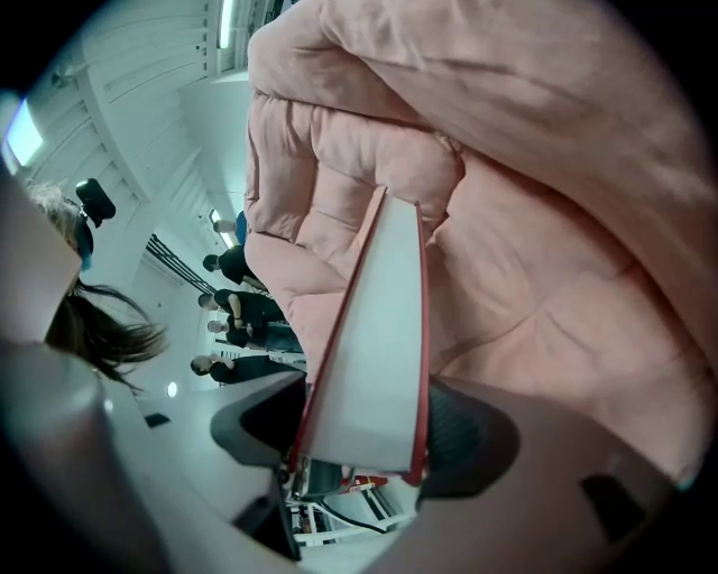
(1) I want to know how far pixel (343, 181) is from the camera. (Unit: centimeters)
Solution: Looks like 29.1 centimeters.
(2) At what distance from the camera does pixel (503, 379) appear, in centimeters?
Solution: Its depth is about 12.9 centimeters.
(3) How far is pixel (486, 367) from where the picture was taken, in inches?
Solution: Maybe 6.1 inches.
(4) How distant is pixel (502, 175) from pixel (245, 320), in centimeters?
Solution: They're about 209.3 centimeters apart.
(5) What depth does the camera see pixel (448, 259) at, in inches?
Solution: The camera is 9.0 inches from pixel (448, 259).
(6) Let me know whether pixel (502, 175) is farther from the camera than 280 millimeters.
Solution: no
